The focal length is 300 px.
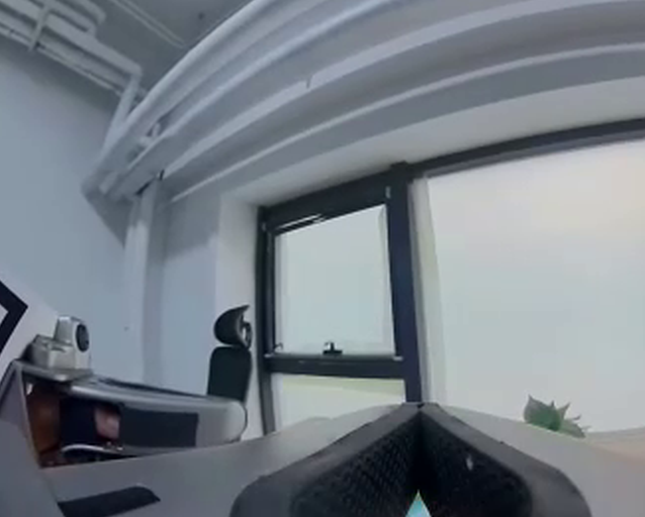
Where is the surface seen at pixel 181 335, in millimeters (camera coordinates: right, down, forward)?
(-883, 460, 1844)

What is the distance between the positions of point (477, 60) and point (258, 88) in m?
0.858

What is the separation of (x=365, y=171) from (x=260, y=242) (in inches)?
31.48

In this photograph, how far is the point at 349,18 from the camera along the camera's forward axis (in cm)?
81.6

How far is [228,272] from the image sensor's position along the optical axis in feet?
5.546

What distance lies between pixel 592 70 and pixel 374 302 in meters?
1.282

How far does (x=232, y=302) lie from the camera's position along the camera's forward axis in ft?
5.488

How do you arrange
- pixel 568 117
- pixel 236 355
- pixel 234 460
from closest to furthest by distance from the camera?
pixel 234 460 < pixel 568 117 < pixel 236 355

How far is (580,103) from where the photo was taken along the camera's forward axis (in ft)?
2.305

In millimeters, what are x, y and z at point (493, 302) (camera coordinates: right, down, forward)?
(669, 179, 1040)

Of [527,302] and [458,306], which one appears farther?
[458,306]

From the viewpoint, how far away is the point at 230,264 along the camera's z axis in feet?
5.599

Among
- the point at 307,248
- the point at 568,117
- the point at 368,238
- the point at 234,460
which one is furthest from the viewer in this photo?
the point at 307,248

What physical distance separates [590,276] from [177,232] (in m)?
2.340

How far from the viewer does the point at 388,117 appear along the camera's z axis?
42.46 inches

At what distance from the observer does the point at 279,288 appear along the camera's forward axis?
180.0 cm

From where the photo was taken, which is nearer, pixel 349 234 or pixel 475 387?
pixel 475 387

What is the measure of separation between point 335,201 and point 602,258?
49.67 inches

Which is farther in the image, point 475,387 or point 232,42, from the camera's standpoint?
point 475,387

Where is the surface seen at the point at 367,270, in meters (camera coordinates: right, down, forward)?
(0.209, 0.057, 1.422)

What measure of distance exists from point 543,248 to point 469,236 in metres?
0.311

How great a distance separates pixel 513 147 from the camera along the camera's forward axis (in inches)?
39.56

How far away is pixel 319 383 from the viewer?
4.916ft
